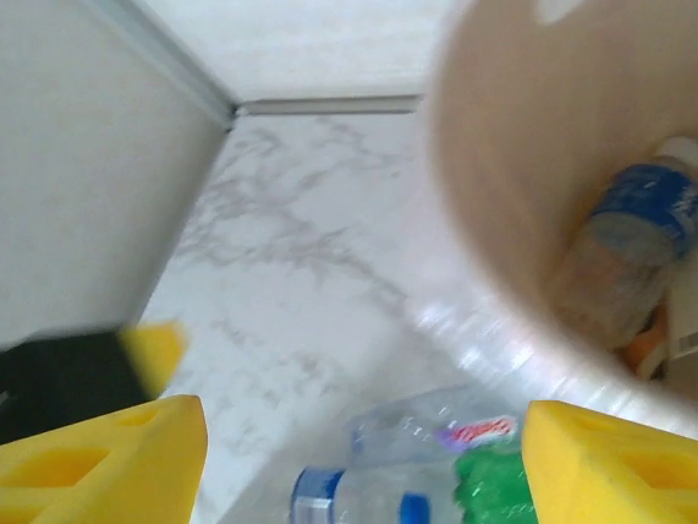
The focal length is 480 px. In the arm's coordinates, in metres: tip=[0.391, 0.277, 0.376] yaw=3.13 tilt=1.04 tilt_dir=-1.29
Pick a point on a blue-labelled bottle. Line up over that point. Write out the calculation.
Blue-labelled bottle: pixel (637, 228)
Spot straight below the gripper: (573, 497)
Offset right in the image: about 0.084 m
Offset up in the image: about 0.150 m
Image right, in the arm's axes = (cos(yaw), sin(yaw)) = (cos(3.13), sin(3.13)) = (-1.000, 0.012)
Image up, in the arm's axes = (-sin(yaw), cos(yaw)) = (-0.012, -1.000)
Move = offset right * image right + offset up * image up = 0.084 * (-1.000, 0.012) + 0.150 * (-0.012, -1.000) = (-0.086, -0.149) m
New position = tip + move = (0.391, 0.277) + (-0.086, -0.149) = (0.305, 0.128) m
Length of the move = sqrt((-0.086)^2 + (-0.149)^2) = 0.172 m
Lined up before moving (within 0.02 m)? 0.172 >= 0.02, so no
